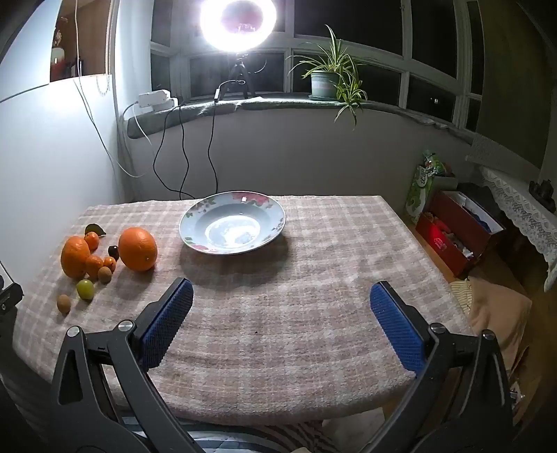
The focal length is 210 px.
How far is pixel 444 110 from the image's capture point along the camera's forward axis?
1267 mm

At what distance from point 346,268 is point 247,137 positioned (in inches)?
21.02

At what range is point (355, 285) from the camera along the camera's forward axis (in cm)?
26.9

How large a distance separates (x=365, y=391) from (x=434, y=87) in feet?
6.54

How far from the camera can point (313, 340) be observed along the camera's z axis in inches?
8.11

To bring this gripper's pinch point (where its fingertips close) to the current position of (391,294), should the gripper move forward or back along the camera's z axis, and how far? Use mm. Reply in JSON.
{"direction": "back", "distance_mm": 41}

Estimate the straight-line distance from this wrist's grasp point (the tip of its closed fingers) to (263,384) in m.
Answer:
0.13

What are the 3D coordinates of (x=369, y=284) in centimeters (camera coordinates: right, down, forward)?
(12.4, 8.9, 27.0)

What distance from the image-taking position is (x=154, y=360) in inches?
2.35

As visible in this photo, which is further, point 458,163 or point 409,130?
point 458,163

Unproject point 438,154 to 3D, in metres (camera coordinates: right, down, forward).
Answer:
(0.698, -0.286, 0.719)

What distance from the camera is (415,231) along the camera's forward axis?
77.3cm

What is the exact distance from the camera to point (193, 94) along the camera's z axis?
3.985 ft

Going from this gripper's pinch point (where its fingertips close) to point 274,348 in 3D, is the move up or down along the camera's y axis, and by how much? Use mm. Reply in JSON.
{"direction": "down", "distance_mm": 100}

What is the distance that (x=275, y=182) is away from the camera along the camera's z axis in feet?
2.50

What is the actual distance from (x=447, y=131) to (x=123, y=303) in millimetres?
1152

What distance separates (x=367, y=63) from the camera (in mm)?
1099

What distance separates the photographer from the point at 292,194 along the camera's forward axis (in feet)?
2.60

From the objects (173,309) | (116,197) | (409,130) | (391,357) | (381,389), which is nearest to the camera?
(173,309)

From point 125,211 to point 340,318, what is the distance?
49.9 cm

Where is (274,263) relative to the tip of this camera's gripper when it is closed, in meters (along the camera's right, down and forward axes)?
(-0.008, 0.027, 0.181)

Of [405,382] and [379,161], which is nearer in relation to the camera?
[405,382]

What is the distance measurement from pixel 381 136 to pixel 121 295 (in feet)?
2.81

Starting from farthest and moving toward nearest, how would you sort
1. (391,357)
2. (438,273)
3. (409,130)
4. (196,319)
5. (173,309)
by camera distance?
1. (409,130)
2. (438,273)
3. (196,319)
4. (391,357)
5. (173,309)

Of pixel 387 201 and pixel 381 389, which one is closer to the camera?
pixel 381 389

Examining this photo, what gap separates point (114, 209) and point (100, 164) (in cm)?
24.9

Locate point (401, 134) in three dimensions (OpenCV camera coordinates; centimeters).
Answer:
(46.2, -32.3, 67.6)
